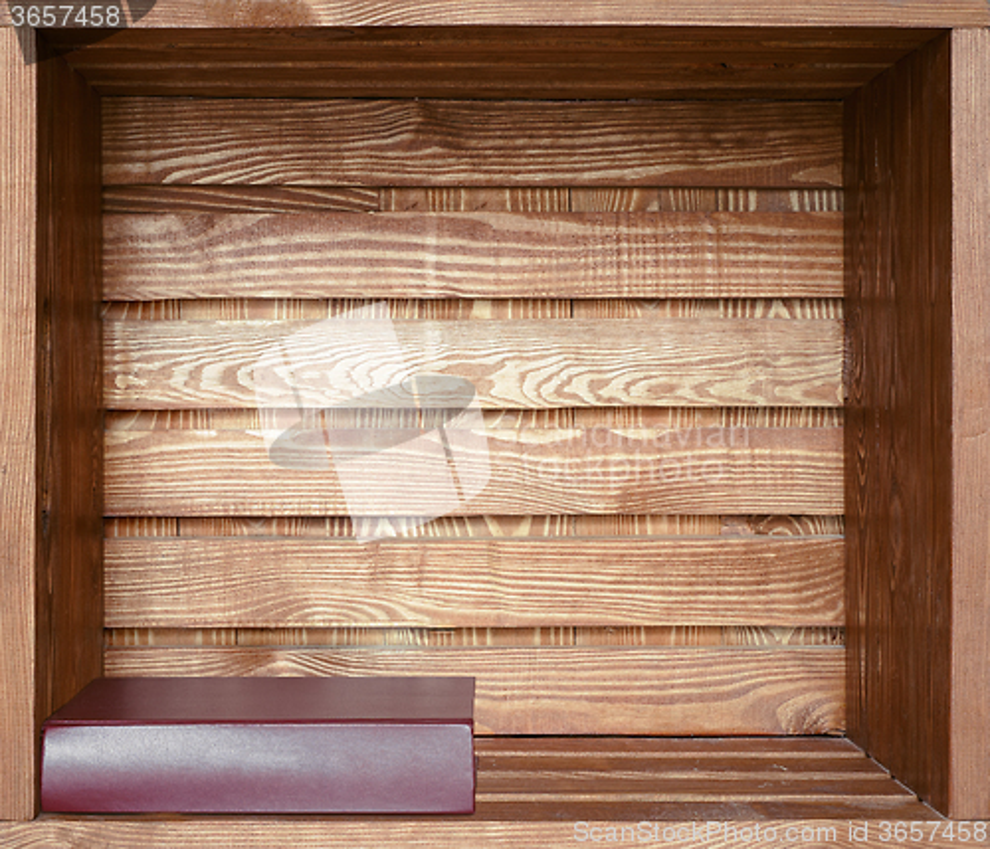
(1) Find which of point (197, 163) and the dark red book at (264, 749) lies farther from the camera.
Solution: point (197, 163)
(2) i need the depth for point (800, 333)
Use centimeters.
Solution: 85 cm
(3) What is the depth value of point (202, 503)? Use centimeters.
Solution: 84 cm
(4) Can you tell how far point (903, 64) is from the camera? Use centimeters.
Solution: 77 cm
